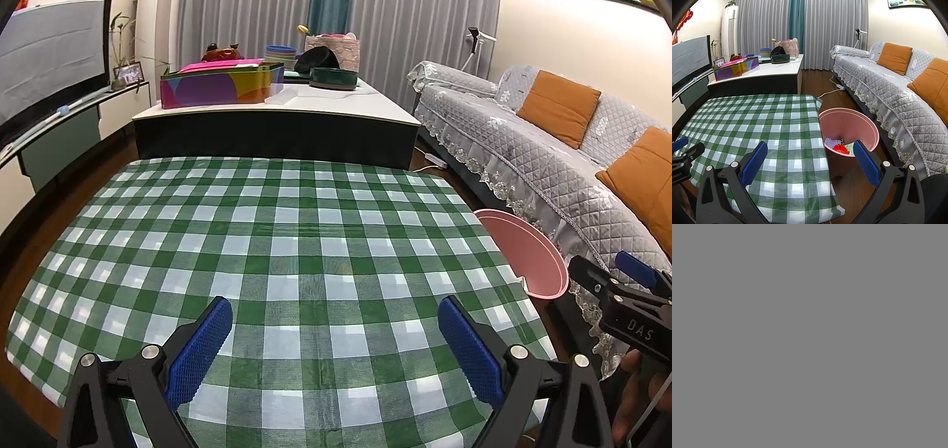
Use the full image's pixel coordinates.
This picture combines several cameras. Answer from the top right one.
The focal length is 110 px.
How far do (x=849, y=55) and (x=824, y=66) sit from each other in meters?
0.741

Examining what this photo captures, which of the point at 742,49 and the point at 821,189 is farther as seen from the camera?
the point at 742,49

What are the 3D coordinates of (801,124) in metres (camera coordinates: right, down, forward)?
(-0.024, 0.033, 0.317)

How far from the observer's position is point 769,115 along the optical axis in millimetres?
349

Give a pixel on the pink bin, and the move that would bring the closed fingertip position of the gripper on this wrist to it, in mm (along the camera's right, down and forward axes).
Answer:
(861,120), offset (226, -3, 293)

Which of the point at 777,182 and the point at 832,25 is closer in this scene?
the point at 777,182

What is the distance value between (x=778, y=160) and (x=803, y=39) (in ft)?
7.353

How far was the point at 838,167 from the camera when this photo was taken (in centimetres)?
33.4

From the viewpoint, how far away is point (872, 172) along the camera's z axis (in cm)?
6.3

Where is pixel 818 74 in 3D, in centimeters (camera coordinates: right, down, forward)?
(17.1, -74.6, 192.3)

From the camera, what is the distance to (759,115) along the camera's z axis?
343mm

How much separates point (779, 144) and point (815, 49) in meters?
2.185

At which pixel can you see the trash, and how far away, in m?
(840,148), 0.442 m

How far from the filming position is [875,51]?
1.298 meters

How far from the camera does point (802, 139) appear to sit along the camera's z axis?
0.889 ft

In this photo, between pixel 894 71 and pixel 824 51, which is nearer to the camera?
pixel 894 71

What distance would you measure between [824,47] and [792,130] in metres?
2.154

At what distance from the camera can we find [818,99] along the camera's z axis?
0.482m

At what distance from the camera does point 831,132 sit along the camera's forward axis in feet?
1.633
